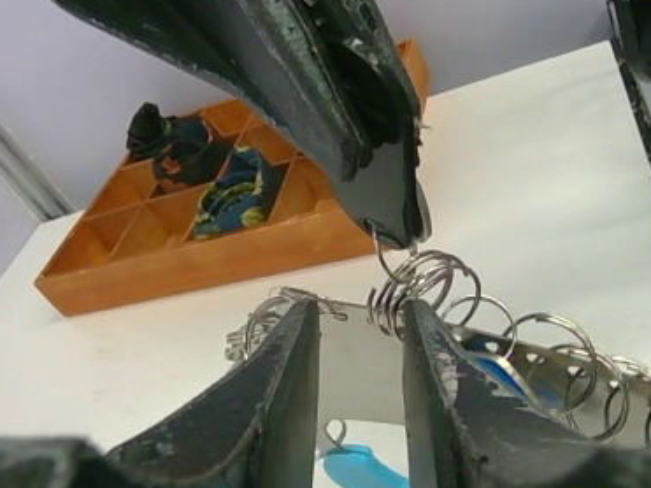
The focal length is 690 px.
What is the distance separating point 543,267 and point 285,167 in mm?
245

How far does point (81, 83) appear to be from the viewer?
81.5 cm

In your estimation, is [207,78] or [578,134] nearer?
[207,78]

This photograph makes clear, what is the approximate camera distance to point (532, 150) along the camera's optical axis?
0.534 meters

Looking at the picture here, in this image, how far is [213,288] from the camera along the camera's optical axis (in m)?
0.594

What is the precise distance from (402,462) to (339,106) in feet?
1.012

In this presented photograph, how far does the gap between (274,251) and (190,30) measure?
1.381 ft

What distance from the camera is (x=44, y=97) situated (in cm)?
83.8

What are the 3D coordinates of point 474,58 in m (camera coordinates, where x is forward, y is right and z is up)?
(0.707, 0.157, 0.195)

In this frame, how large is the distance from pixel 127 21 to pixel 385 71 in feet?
0.184

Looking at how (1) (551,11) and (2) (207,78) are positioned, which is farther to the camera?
(1) (551,11)

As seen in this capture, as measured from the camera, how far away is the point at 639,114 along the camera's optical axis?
50.5 cm

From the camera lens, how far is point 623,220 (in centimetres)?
43.3

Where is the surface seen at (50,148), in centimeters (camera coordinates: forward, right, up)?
(89.0, -35.0, 12.2)

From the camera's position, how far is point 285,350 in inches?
4.40

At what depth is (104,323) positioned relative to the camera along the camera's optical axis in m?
0.635

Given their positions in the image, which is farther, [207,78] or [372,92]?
[207,78]
